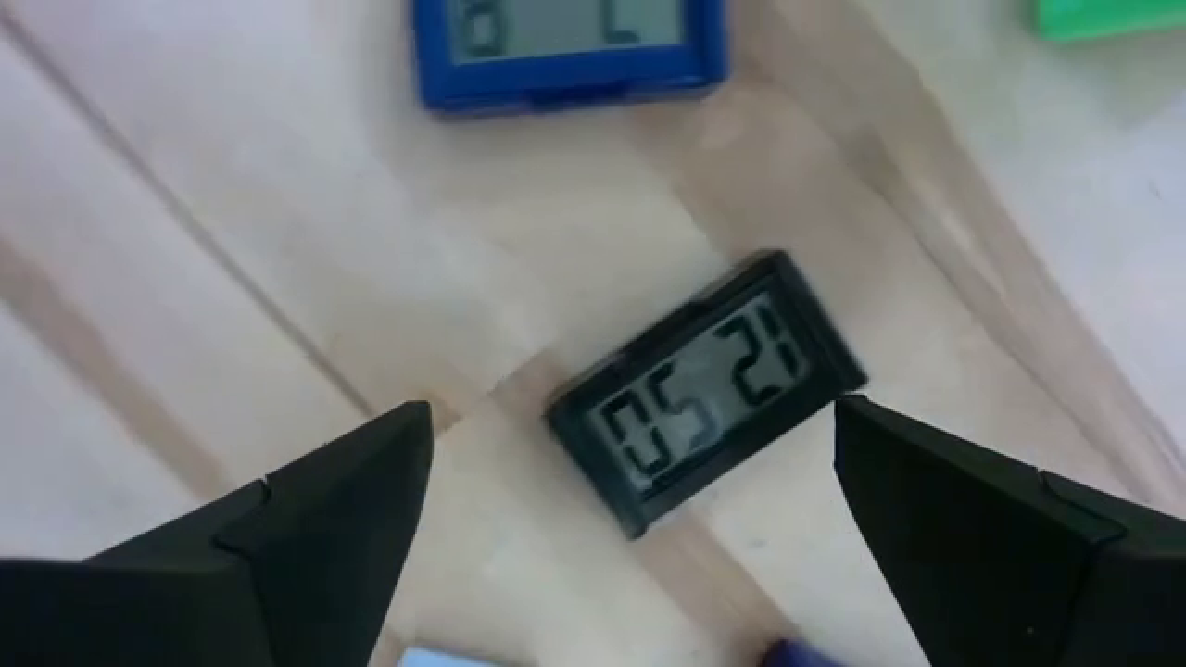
- the small display at pixel x=731, y=371 how wide
a: 1.2 centimeters
b: 2.4 centimeters
c: 1.7 centimeters
d: 3.5 centimeters
- d: 3.5 centimeters
- Give the depth of the small display at pixel x=731, y=371 relative to the camera.
a: 6.6 centimeters
b: 9.3 centimeters
c: 13.1 centimeters
- c: 13.1 centimeters
- Longest visible extent of the small display at pixel x=731, y=371?
a: 6.2 centimeters
b: 13.2 centimeters
- a: 6.2 centimeters
